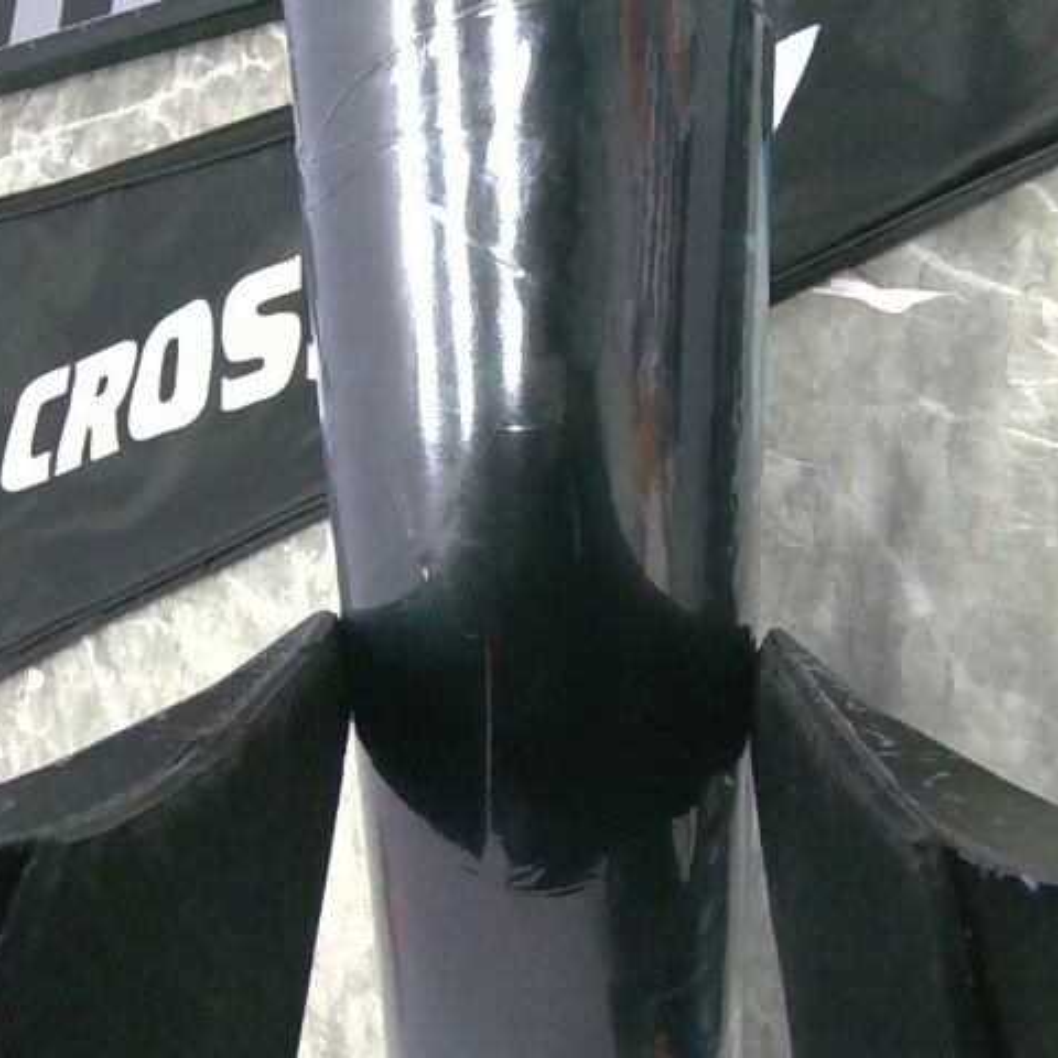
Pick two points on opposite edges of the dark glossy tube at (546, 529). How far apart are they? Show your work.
Physical span ≈ 5.7 cm
Opposite edges: (336, 529), (750, 529)
Span in pixels = 750 − 336 = 414 px
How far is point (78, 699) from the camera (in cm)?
38.0
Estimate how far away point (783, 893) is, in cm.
12.2
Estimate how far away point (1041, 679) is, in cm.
23.6
